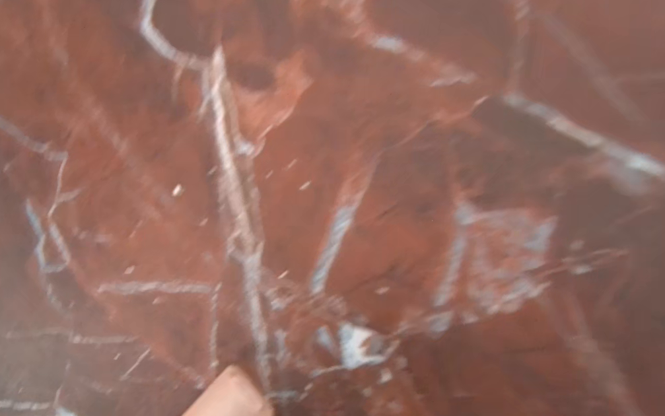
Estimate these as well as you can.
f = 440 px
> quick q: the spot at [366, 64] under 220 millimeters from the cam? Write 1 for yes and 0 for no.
1
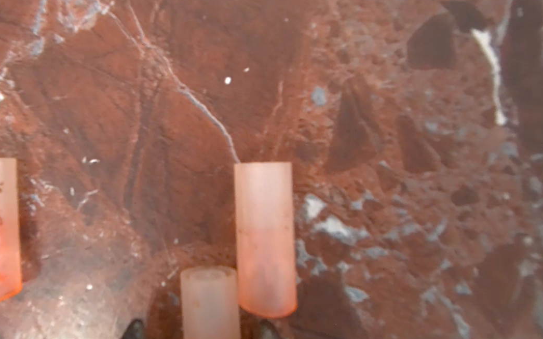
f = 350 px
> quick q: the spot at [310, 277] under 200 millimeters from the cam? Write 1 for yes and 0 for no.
1
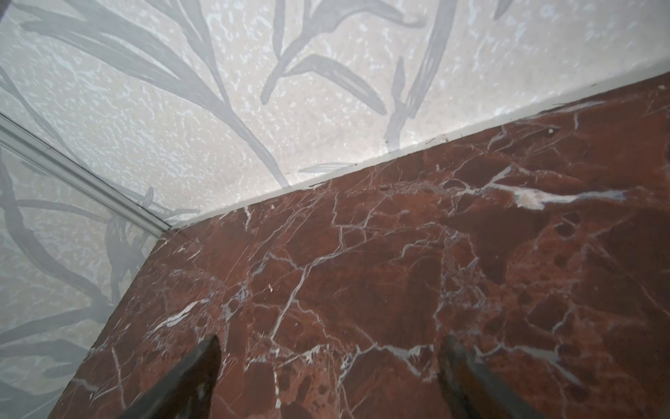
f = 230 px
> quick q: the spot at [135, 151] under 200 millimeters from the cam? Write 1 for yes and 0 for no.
0
